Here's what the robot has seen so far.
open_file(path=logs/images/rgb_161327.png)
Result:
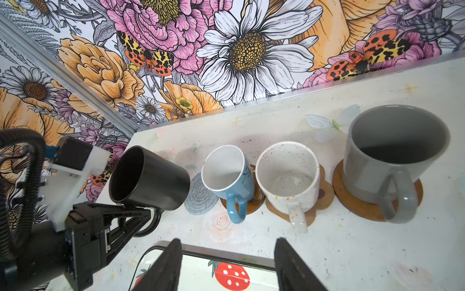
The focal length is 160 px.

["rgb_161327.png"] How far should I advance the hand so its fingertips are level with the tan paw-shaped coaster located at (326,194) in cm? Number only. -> 16.3
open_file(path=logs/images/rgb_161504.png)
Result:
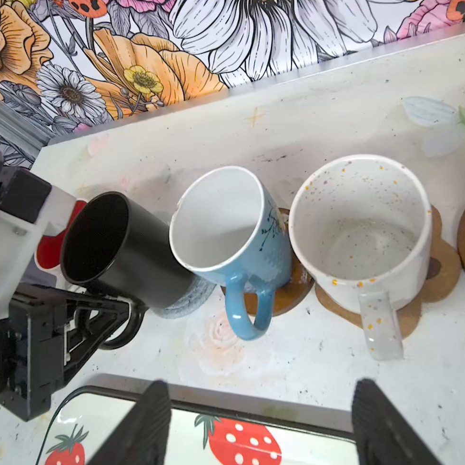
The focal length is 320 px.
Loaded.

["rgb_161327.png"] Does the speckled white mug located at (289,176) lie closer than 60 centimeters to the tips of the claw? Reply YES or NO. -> YES
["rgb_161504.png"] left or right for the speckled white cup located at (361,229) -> right
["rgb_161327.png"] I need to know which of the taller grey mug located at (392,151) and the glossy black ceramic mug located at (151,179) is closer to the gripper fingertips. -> glossy black ceramic mug
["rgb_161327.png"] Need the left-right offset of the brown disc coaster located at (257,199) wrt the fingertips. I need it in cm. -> 6.3 right
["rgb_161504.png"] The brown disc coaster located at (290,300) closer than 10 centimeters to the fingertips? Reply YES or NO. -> NO
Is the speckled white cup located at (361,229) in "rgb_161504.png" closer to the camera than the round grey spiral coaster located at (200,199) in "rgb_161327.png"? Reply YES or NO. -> YES
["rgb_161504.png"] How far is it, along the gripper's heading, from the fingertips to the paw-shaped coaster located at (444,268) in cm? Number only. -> 15.2
